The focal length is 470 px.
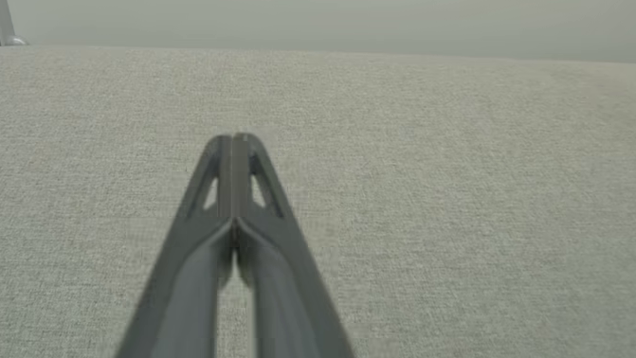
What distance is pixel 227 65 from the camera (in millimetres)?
420

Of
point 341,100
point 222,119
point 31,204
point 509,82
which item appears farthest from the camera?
point 509,82

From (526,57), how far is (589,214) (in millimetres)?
493

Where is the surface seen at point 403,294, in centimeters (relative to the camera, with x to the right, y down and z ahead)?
(4.1, 5.7, 25.5)

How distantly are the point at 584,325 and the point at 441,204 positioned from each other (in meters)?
0.090

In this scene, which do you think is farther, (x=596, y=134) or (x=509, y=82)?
(x=509, y=82)

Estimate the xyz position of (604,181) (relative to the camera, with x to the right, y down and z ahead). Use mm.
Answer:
(187, -1, 352)

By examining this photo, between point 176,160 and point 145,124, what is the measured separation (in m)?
0.049

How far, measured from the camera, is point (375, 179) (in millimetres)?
315

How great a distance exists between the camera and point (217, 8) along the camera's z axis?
0.647 meters

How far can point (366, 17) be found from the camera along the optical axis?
0.681m

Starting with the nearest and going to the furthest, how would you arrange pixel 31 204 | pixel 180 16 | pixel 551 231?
pixel 31 204
pixel 551 231
pixel 180 16

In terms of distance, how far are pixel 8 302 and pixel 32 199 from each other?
71 millimetres

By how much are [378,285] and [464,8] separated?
1.811 feet

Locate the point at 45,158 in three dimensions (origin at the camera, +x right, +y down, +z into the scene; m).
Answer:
(-0.181, -0.012, 0.281)

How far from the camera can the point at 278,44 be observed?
0.695 meters

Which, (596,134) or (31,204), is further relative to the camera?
(596,134)

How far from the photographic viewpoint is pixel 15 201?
0.824ft

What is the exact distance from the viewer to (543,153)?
36.7 centimetres

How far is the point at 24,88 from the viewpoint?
34.4cm

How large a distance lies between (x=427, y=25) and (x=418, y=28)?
1.2 cm

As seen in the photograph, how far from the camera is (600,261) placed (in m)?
0.295
